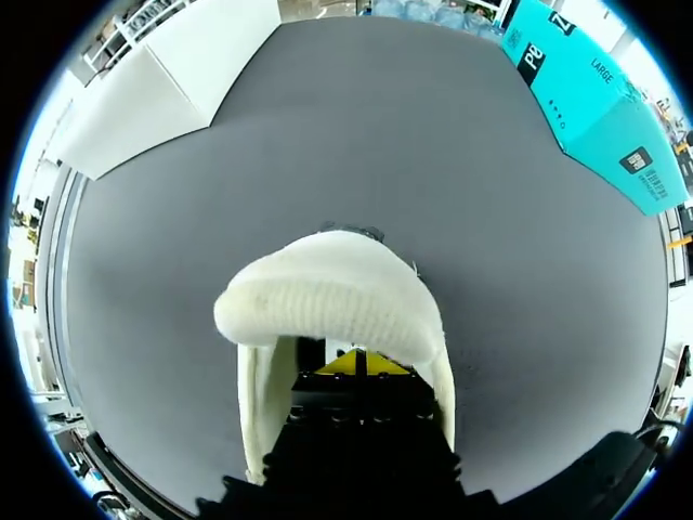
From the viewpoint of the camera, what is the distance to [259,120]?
0.556 ft

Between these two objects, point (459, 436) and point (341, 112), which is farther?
point (341, 112)

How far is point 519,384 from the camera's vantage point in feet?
0.449

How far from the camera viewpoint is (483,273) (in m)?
0.149

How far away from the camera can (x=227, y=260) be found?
15.1cm

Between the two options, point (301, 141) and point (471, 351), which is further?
point (301, 141)

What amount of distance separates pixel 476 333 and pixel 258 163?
21.7cm

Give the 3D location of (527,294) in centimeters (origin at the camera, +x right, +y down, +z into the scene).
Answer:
(13.2, 2.2, 14.7)

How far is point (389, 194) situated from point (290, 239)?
7.7cm

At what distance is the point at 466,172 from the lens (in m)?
0.161

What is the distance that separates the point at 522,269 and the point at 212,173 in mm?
278

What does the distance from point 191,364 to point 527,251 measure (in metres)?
0.298

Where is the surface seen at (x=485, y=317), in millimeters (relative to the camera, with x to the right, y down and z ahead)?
(89, 37, 145)

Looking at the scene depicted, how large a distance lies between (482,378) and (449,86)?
0.933 feet

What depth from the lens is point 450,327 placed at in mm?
144

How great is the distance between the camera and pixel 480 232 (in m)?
0.154

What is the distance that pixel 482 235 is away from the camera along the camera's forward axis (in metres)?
0.153

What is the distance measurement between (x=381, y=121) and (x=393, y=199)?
0.078 m

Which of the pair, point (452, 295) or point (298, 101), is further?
point (298, 101)

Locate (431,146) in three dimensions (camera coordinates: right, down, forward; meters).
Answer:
(0.057, -0.099, 0.164)

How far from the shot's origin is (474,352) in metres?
0.141
